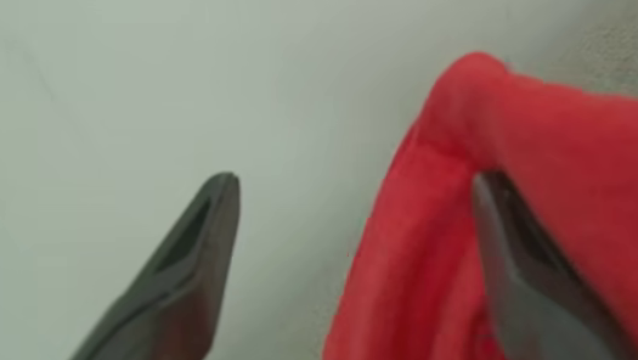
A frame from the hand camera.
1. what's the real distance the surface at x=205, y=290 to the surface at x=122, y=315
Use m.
approx. 0.012 metres
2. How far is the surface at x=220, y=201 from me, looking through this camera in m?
approx. 0.096 metres
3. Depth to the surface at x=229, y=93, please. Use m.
approx. 0.301 metres
